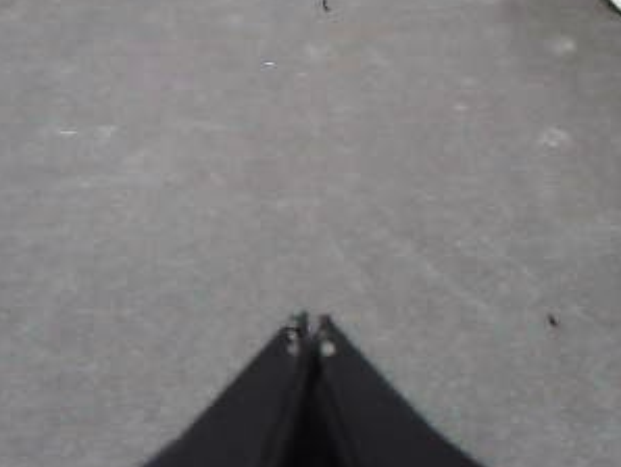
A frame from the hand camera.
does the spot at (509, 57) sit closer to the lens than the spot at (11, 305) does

no

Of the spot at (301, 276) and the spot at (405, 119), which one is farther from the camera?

spot at (405, 119)

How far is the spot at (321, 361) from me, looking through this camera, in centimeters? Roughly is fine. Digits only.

12

